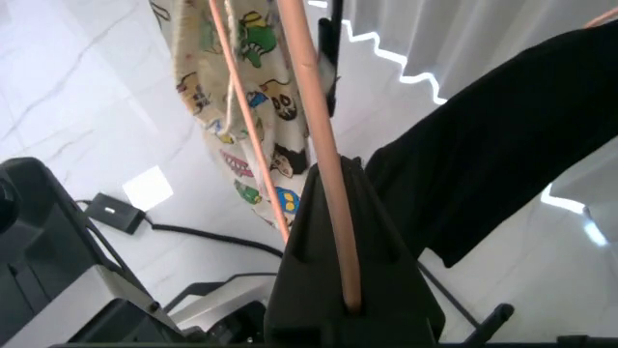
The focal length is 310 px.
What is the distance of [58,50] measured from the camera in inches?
66.90

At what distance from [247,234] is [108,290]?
2.774ft

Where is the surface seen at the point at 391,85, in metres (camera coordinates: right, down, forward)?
(0.387, -0.409, 1.419)

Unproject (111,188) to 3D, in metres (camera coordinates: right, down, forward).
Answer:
(-0.833, 0.053, 1.327)

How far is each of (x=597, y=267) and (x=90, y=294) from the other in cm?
146.0

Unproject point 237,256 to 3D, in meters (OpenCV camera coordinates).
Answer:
(-0.257, 0.300, 1.156)

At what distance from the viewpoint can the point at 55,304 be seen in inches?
13.53

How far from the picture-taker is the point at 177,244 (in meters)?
1.204

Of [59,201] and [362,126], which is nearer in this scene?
[59,201]

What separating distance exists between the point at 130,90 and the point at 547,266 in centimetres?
192.7

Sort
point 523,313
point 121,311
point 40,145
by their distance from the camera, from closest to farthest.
point 121,311
point 523,313
point 40,145

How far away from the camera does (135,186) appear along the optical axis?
1321 mm

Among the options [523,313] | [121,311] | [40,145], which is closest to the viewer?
[121,311]

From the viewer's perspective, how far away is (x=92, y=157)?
140.1 centimetres

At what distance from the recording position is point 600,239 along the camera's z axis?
3.599 feet

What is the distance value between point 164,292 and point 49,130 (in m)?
1.032

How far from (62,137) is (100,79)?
1.143 feet

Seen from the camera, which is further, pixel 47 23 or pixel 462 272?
pixel 47 23

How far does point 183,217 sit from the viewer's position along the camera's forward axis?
124.4cm

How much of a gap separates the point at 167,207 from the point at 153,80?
68.0 centimetres

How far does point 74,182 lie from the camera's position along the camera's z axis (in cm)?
135.7

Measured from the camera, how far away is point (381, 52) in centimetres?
148.3

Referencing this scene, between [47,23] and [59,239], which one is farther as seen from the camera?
[47,23]
